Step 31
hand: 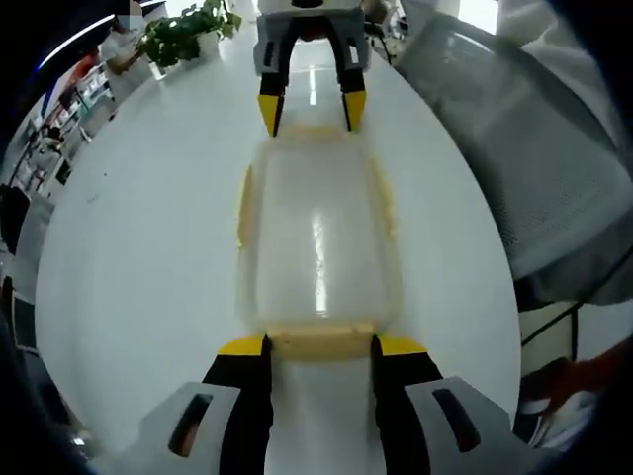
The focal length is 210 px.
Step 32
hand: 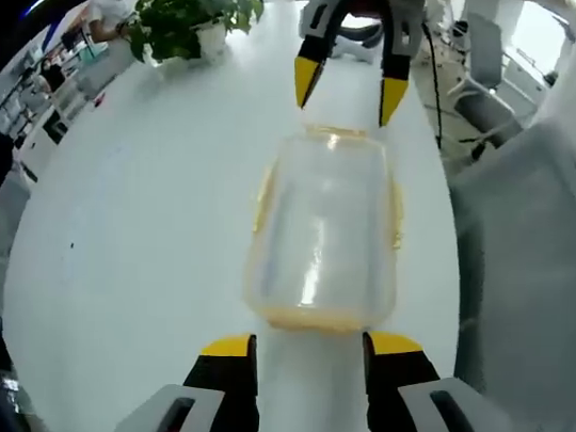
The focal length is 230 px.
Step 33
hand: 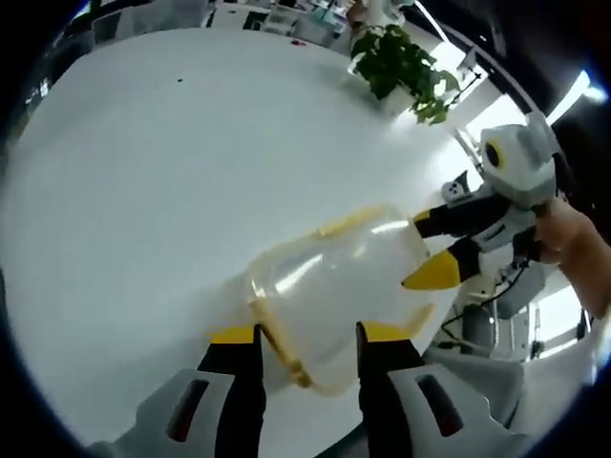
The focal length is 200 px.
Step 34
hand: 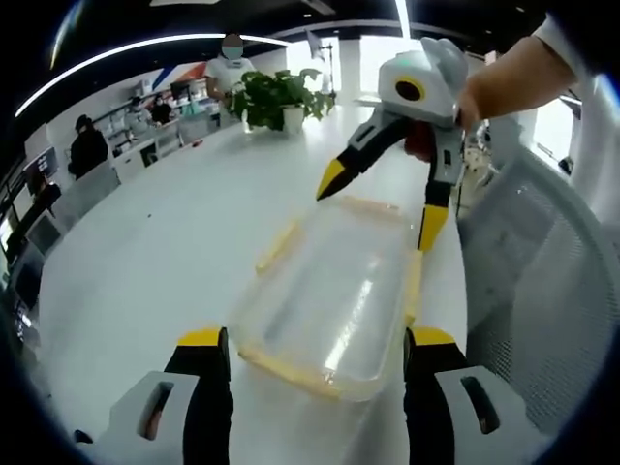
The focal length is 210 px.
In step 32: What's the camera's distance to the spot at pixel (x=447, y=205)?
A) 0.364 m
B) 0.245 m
B)
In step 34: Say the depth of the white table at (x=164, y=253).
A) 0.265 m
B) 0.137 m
A)
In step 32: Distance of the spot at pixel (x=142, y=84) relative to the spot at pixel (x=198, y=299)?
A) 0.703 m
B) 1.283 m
A)
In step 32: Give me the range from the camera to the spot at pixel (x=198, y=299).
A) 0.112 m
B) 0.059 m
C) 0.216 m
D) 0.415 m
C)
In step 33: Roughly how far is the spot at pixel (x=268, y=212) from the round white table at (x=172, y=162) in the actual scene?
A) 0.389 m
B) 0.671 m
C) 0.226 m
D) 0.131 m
D)
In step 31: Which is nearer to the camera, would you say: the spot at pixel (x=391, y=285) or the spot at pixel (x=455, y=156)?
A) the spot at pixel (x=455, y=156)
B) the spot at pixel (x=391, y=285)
B)
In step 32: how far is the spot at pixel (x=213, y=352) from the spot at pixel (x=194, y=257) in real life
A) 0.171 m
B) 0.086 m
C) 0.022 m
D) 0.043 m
A)
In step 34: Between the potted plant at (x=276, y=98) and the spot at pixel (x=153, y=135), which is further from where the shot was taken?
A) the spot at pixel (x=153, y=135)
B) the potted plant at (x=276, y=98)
A)
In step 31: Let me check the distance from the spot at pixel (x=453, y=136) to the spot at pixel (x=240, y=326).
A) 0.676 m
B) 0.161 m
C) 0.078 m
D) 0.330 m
D)
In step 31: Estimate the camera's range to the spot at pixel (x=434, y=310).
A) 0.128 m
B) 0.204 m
A)
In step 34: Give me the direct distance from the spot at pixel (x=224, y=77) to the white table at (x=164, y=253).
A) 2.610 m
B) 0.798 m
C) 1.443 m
C)
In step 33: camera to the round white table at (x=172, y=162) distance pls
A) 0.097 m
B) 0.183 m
B)
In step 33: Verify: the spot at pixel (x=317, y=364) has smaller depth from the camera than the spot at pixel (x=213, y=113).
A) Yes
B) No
A)
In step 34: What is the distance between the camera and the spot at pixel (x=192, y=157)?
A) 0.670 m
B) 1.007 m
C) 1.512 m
A)
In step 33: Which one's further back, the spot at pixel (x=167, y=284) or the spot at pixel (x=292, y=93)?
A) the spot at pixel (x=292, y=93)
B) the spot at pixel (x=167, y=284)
A)
